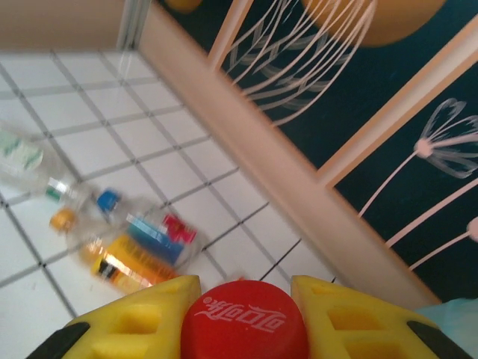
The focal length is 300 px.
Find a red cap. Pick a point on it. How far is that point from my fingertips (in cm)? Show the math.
Where the fingertips would meet: pixel (245, 291), depth ~ 9.3 cm
Red cap: pixel (244, 319), depth ~ 7.2 cm
Forward = object depth - fingertip depth = 7.2 - 9.3 = -2.1 cm
Right of the fingertips ~ -0.1 cm
Down from the fingertips ~ -0.1 cm
Straight-line distance = sqrt(forward**2 + right**2 + down**2) = sqrt((-2.1)**2 + (-0.1)**2 + (-0.1)**2) = 2.1 cm
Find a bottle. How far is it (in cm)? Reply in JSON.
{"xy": [101, 246], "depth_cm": 35.6}
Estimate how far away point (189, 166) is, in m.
0.58
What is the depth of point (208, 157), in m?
0.63
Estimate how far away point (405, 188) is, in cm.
49.0
